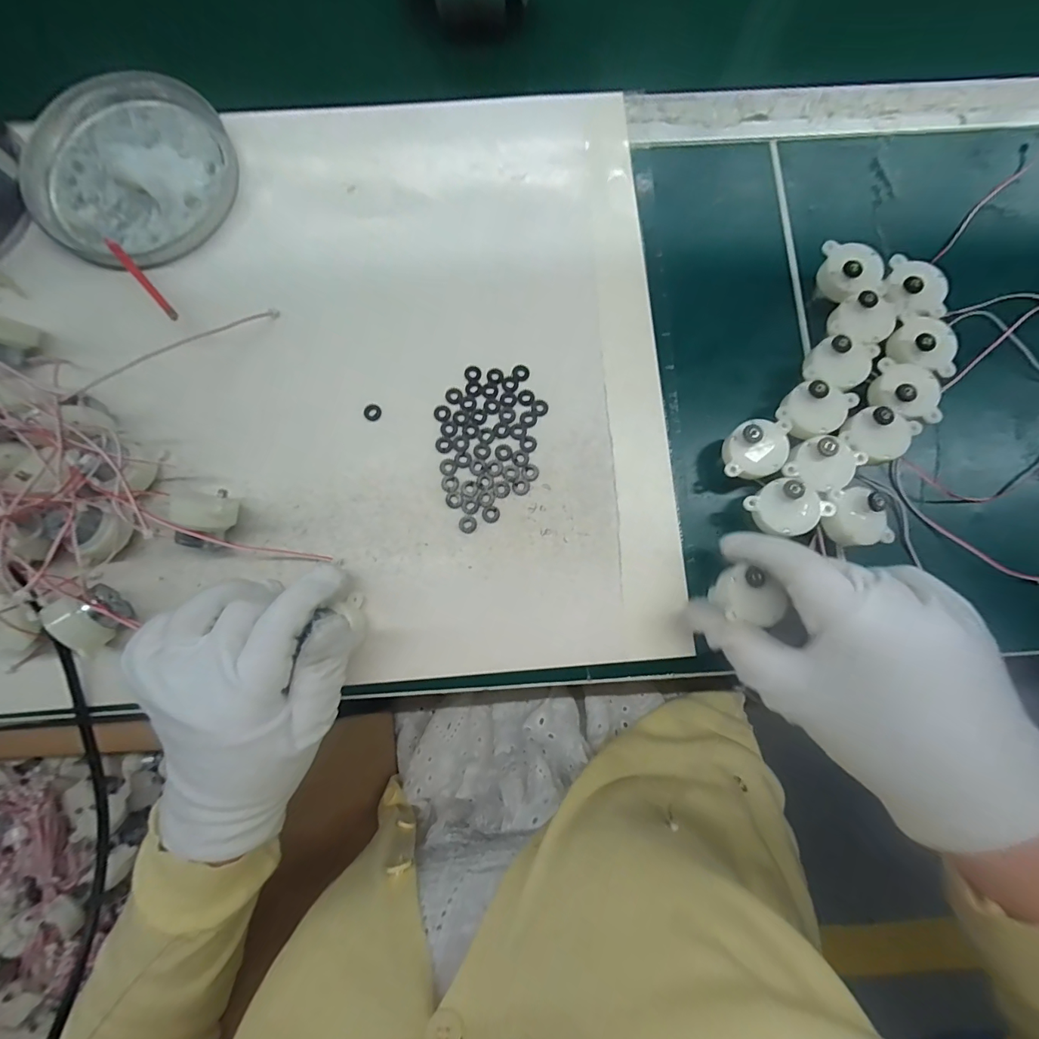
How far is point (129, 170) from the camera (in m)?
0.292
